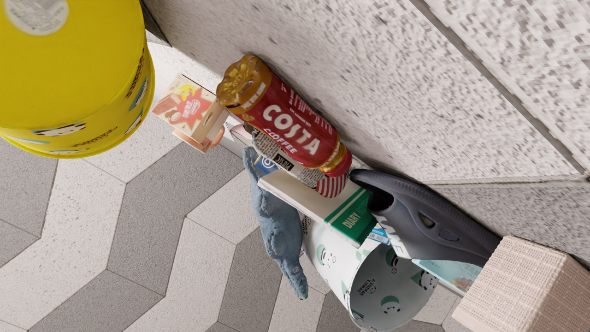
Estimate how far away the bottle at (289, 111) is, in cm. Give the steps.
Edge pixels: (227, 68), (341, 175)
Real size ≈ 16.7 cm
Size in the image = √((341 - 227)² + (175 - 68)²) = 156 px
Focal length ≈ 420 px
Distance = focal length · real size / size in the image = 420 · 16.7 / 156 = 45.0 cm
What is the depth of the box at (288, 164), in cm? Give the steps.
Edge pixels: (244, 128), (351, 156)
Real size ≈ 13.9 cm
Size in the image = √((351 - 244)² + (156 - 128)²) = 111 px
Distance = focal length · real size / size in the image = 420 · 13.9 / 111 = 52.6 cm
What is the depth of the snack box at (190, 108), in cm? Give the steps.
Edge pixels: (164, 92), (220, 129)
Real size ≈ 13.1 cm
Size in the image = √((220 - 164)² + (129 - 92)²) = 67 px
Distance = focal length · real size / size in the image = 420 · 13.1 / 67 = 82.1 cm
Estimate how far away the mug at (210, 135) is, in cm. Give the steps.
Edge pixels: (173, 134), (228, 113)
Real size ≈ 13.1 cm
Size in the image = √((228 - 173)² + (134 - 113)²) = 59 px
Distance = focal length · real size / size in the image = 420 · 13.1 / 59 = 93.3 cm
